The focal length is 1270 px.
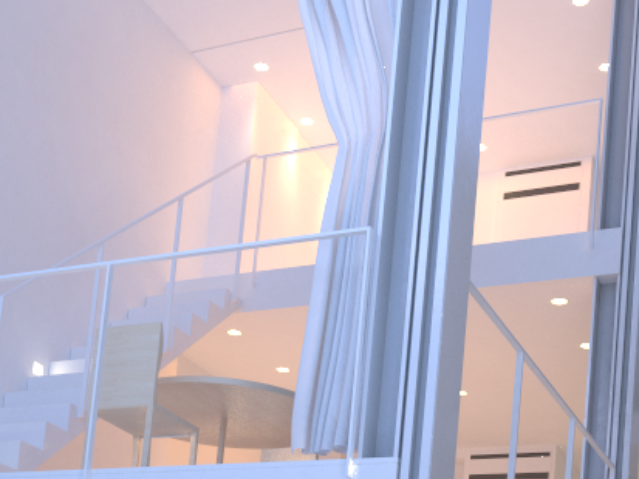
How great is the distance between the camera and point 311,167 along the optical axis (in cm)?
643

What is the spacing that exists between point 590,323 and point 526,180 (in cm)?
153

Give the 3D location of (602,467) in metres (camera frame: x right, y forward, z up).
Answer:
(0.97, 4.38, -0.76)

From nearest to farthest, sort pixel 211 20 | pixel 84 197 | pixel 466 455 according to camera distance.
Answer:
pixel 84 197, pixel 211 20, pixel 466 455

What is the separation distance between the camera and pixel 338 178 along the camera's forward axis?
3.06 m

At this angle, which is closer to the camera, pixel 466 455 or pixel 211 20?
pixel 211 20

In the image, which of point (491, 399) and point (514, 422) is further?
point (491, 399)

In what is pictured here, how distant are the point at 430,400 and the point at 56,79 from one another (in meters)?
2.69

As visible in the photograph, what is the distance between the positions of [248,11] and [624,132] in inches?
62.3

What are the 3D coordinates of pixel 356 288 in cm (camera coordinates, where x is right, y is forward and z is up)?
(8, 293, -11)

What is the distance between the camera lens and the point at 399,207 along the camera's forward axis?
291 cm

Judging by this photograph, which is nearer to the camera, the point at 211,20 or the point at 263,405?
the point at 263,405

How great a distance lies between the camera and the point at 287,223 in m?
6.10

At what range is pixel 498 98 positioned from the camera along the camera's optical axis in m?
5.96

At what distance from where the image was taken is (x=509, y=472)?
3.24 m

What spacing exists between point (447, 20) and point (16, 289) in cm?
155

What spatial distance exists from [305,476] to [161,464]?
8.62 feet

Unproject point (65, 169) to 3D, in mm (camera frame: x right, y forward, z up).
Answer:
(-919, 4846, 240)

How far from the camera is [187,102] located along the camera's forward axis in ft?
18.8

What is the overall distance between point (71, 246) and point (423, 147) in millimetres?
2255

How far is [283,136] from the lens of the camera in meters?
6.16

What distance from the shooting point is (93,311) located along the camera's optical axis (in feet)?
13.8

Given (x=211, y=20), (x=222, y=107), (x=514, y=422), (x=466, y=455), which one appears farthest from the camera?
(x=466, y=455)
